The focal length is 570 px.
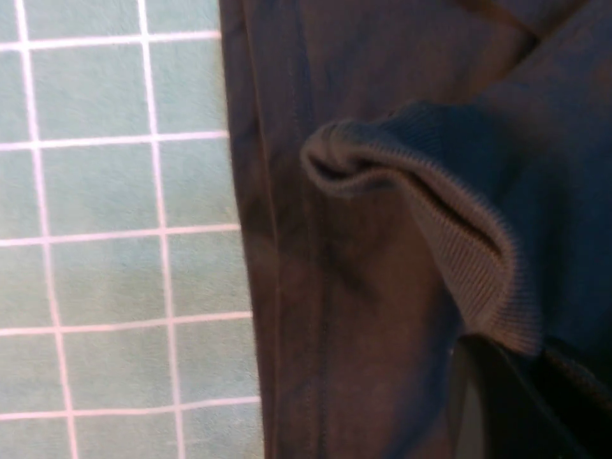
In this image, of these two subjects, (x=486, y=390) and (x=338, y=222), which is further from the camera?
(x=338, y=222)

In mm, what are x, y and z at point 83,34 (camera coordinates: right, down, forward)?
(-88, -78, 227)

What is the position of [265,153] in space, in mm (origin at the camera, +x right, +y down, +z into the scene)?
(-17, -31, 235)

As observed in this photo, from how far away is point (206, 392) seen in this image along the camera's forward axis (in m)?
0.253

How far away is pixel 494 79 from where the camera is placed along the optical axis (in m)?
0.230

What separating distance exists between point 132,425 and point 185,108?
14.0 centimetres

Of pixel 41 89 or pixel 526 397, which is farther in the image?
pixel 41 89

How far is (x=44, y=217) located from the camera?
9.33 inches

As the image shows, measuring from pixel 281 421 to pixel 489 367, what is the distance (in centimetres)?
16.7

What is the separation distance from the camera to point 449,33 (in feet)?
0.764

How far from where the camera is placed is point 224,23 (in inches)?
9.01

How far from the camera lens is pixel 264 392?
25.3cm

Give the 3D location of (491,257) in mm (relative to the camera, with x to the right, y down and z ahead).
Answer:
(36, 5, 114)

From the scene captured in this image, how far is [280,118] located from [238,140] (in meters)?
0.019

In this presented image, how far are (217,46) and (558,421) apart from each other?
0.622 feet

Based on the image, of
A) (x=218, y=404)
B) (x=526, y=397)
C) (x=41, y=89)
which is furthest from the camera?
(x=218, y=404)

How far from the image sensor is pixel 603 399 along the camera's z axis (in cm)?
9.5

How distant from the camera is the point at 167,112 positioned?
9.20 inches

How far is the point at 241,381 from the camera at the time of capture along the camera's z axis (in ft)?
0.830

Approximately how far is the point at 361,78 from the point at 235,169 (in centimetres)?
6.3

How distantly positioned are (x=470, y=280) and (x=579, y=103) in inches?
4.26

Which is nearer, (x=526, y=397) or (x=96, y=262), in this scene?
(x=526, y=397)

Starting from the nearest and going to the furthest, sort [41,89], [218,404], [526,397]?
[526,397] → [41,89] → [218,404]
